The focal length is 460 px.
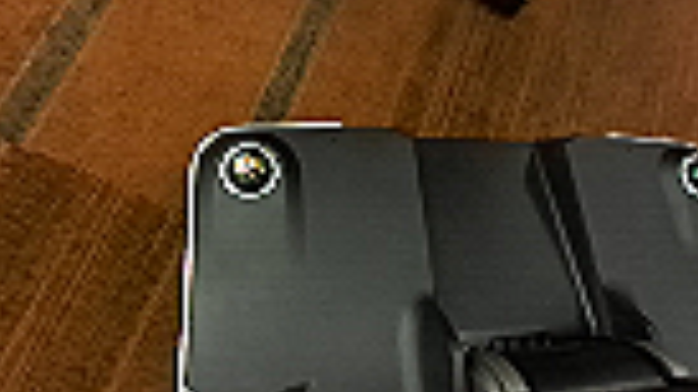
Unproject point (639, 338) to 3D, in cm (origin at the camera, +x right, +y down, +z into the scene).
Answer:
(31.2, 15.4, 47.2)

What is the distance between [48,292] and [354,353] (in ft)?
1.583

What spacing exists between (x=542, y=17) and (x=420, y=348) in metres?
0.786

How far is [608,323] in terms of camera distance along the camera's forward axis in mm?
470

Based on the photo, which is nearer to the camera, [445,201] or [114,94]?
[445,201]

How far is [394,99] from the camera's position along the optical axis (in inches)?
33.16

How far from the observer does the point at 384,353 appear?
41.6 cm

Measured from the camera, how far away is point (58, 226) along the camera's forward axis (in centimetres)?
68.2

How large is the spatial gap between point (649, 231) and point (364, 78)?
517 mm

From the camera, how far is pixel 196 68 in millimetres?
772

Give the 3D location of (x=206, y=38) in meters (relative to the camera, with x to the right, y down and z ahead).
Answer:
(-0.233, -0.260, 0.788)

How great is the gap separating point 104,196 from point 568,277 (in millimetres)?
640

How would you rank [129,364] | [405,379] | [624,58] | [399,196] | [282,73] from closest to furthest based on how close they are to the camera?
[405,379]
[399,196]
[129,364]
[282,73]
[624,58]

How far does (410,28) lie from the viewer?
33.44 inches

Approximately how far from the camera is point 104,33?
76.0 centimetres

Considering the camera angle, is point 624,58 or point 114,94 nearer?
point 114,94

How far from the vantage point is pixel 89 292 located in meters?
0.670

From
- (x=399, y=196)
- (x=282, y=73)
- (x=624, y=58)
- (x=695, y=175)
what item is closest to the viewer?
(x=399, y=196)

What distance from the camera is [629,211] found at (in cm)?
52.3

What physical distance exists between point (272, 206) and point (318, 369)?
0.508 feet

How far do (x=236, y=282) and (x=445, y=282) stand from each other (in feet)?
0.668

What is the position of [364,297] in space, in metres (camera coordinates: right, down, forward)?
(0.015, 0.095, 0.429)

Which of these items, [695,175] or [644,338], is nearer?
[644,338]
